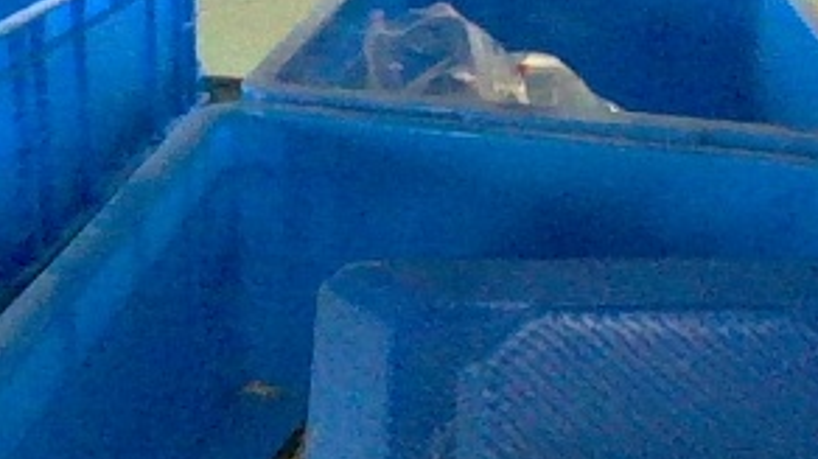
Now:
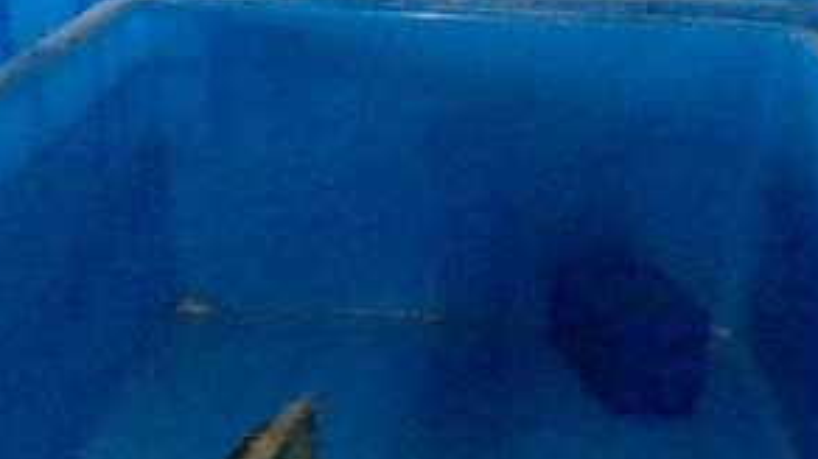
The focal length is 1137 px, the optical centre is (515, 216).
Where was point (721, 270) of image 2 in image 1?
hidden
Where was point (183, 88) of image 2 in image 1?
[260, 191]
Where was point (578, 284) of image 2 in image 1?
hidden
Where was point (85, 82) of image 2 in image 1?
[177, 205]
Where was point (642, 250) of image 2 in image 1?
hidden
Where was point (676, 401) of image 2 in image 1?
out of view
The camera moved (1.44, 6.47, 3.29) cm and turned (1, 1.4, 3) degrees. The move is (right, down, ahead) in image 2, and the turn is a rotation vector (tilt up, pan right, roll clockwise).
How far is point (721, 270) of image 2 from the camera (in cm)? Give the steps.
Match in image 1: hidden, so can't triangulate
Estimated depth ≈ 54.8 cm
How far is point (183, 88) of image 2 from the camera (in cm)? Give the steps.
Match in image 1: (260, 191)
Lens distortion: small
Without the rotation = (260, 191) rotated by (-1, -1.4, -3) degrees = (230, 225)
Disparity in y = 225 - 88 = 137 px
Pixels from centre = 225 - 216 = 9 px
Depth = (focal length * move down - pixels from centre * move ahead) / disparity = (1137 * 6.47 - 9 * 3.29) / 137 = (7356.39 - 29.61) / 137 = 7326.78 / 137 = 53.5 cm
